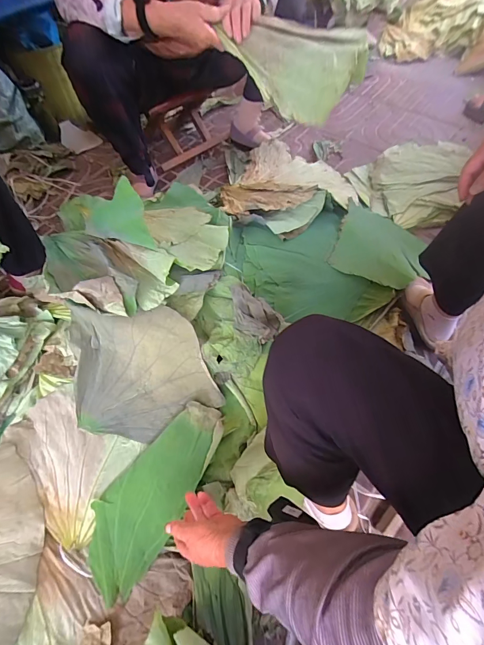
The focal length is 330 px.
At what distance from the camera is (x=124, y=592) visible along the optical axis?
520 mm

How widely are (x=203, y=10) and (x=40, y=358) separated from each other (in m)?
0.748

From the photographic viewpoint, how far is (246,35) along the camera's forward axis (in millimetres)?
722

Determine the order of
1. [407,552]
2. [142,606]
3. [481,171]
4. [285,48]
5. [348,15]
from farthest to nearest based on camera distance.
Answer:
[348,15], [285,48], [142,606], [481,171], [407,552]

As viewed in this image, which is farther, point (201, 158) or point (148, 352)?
point (201, 158)

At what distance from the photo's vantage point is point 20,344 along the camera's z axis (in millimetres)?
681

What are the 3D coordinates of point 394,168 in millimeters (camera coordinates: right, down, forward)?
(484, -486, 1068)

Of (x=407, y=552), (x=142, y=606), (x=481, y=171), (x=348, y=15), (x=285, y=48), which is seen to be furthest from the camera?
(x=348, y=15)

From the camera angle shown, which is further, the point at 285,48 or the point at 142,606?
the point at 285,48

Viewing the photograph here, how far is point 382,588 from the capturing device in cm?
20.8

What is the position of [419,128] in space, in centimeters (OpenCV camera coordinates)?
(65.4, -71.4, 124.7)

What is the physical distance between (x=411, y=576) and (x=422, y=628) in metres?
0.023

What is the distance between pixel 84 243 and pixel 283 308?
1.476 ft

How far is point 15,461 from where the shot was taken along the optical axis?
0.595m

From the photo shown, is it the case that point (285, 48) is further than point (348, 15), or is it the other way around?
point (348, 15)

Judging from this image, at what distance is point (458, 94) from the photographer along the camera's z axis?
1336 millimetres

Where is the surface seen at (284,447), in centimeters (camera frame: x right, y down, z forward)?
(5.1, 14.9, 39.1)

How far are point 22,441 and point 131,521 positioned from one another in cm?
26.2

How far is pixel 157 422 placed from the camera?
613 mm

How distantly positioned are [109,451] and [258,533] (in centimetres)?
33.6

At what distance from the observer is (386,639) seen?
0.191 meters

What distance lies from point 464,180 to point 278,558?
539 millimetres

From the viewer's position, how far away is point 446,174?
101.1 cm
